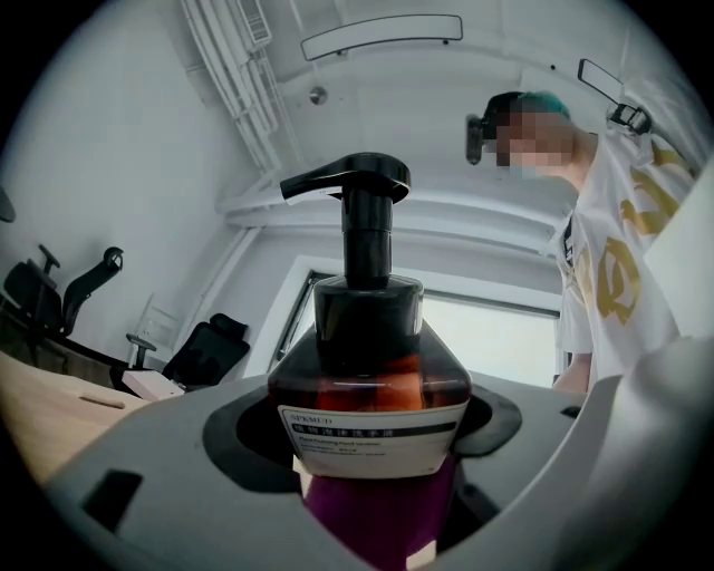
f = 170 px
(1) Estimate the true distance between the amber soap dispenser seen at column 368, row 357 and the spot at pixel column 216, row 196.
Solution: 2.39m
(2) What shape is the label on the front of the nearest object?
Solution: Rectangular
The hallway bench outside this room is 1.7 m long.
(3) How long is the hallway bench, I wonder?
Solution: The hallway bench is 1.7 m long.
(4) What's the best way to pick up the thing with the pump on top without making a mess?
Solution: Grip it firmly around the body, keep it upright and avoid pressing the pump.
(5) Which is the more faraway one, the spot at pixel column 283, row 223 or the spot at pixel column 492, row 332?
Solution: The spot at pixel column 283, row 223
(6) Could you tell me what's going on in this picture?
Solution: A fisheye view shows an amber pump bottle of hand soap close up in front of a gripper, with a person in a white and gold shirt, dark office chairs and a bright window behind it.
(7) Which of the amber soap dispenser seen at column 368, row 357 and the spot at pixel column 216, row 196 is at the front, depth-wise?
Solution: The amber soap dispenser seen at column 368, row 357
